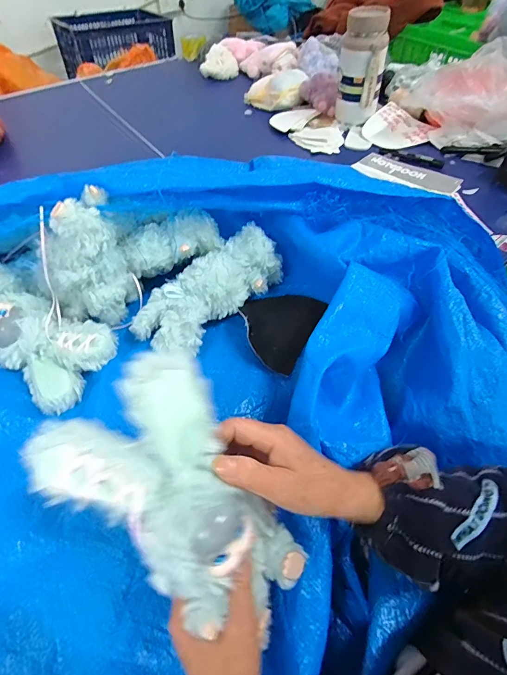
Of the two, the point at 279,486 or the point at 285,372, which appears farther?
the point at 285,372

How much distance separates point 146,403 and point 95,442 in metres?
0.04

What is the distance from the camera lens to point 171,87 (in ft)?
3.62

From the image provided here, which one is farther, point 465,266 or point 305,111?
point 305,111

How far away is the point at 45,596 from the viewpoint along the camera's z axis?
0.33m

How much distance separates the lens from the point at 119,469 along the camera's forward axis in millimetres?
261

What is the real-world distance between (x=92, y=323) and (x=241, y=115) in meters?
0.75

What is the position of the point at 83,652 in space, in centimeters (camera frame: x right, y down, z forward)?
(-15.0, 27.9, 32.4)

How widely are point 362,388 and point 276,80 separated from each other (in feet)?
2.74

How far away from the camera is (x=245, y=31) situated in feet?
6.35

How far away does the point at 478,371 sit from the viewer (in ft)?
1.35

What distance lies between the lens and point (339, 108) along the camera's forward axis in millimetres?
865

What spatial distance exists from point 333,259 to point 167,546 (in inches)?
13.51

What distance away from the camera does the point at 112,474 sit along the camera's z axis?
260 mm

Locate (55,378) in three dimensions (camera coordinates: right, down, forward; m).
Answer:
(-0.237, 0.050, 0.439)

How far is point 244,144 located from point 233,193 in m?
0.49

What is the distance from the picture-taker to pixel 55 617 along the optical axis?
32.7 centimetres

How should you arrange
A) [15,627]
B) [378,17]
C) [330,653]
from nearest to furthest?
[15,627]
[330,653]
[378,17]

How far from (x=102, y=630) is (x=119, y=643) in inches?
0.76

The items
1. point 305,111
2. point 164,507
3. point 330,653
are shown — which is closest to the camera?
point 164,507

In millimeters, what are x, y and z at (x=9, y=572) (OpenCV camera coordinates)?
(-213, 205, 320)

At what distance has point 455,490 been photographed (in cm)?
30.4

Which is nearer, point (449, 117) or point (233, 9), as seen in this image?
point (449, 117)
